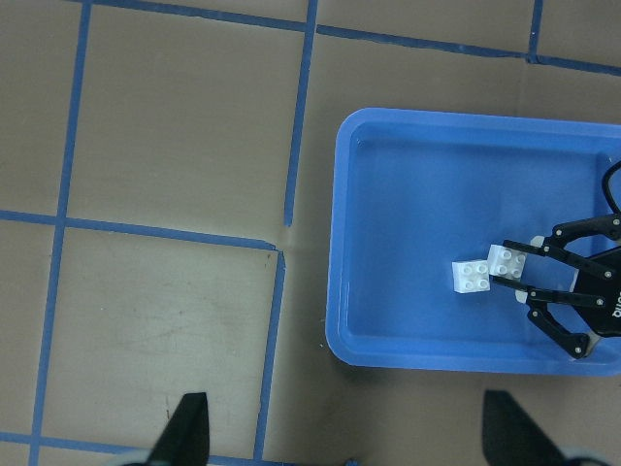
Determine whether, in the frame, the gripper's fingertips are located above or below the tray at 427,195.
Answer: below
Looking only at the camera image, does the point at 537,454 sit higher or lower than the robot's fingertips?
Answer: lower
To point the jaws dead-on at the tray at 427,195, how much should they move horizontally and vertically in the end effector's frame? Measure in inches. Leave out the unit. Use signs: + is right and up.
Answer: (4.3, 2.5)
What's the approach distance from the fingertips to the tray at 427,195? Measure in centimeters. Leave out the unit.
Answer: 34.1
